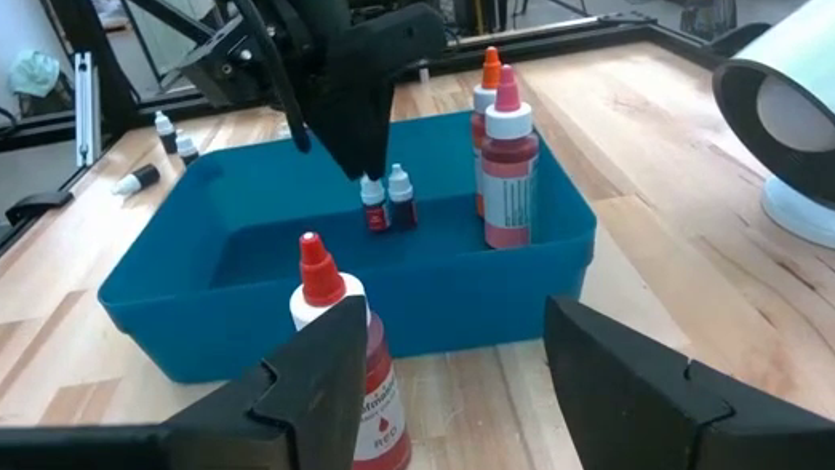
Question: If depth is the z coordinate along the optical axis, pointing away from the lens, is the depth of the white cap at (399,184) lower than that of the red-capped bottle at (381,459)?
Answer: No.

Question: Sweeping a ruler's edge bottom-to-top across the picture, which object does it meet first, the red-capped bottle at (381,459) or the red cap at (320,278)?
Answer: The red-capped bottle.

